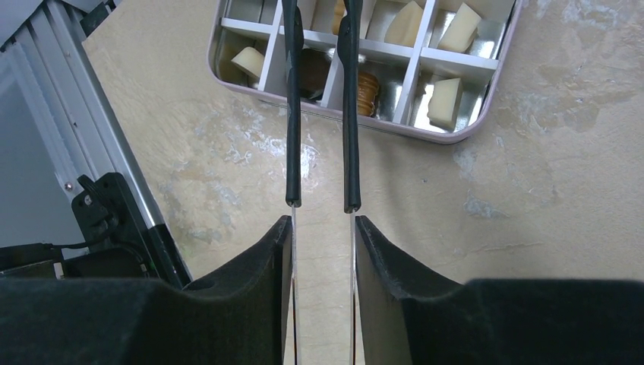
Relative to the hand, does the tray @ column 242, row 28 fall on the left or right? left
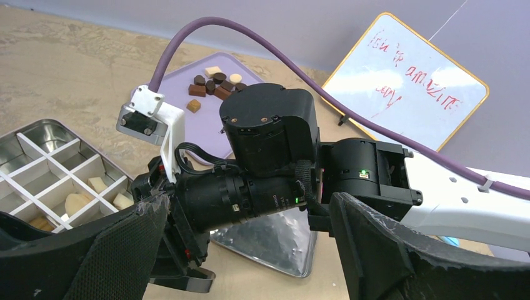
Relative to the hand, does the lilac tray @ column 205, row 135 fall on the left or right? left
